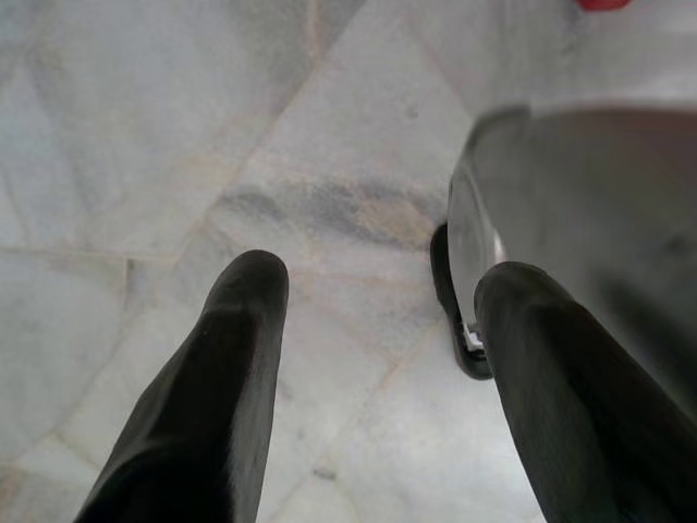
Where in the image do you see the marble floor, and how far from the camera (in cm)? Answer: (x=132, y=163), 60 centimeters
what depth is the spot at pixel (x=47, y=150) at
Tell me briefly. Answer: Estimated at 61 centimeters.
